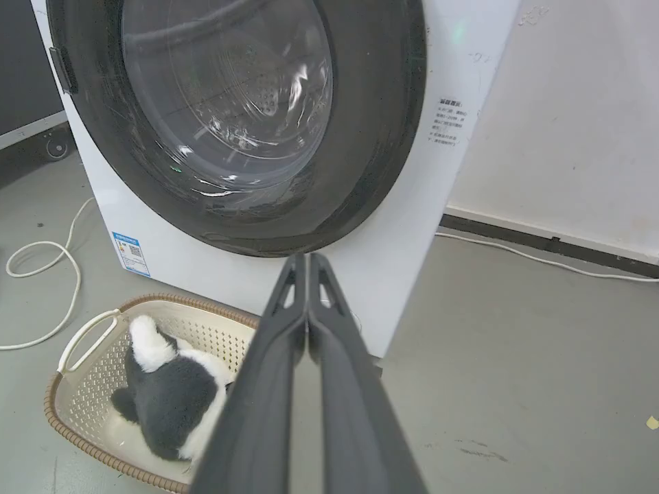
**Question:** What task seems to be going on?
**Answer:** The robot seems to be doing laundry, probably moving a plush toy between the basket and the washing machine.

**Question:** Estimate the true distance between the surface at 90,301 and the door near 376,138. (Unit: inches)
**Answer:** Approximately 27.4 inches

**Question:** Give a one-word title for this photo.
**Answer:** Laundry

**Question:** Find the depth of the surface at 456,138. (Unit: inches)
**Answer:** Approximately 14.5 inches

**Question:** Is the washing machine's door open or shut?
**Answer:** The washing machine's door looks shut.

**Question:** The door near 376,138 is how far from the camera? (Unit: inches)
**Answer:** Approximately 13.8 inches

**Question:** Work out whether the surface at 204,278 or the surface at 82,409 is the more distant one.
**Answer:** The surface at 204,278

